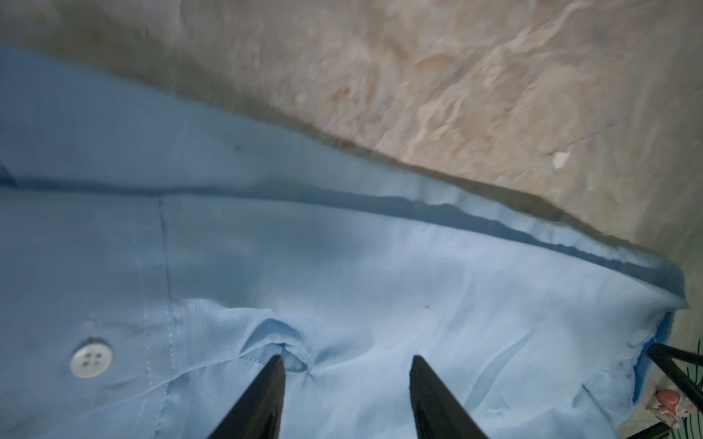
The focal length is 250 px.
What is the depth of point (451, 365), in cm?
18.9
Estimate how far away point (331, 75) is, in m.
0.138
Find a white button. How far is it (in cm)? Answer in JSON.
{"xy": [91, 360], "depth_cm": 10.9}
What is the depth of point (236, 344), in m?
0.133
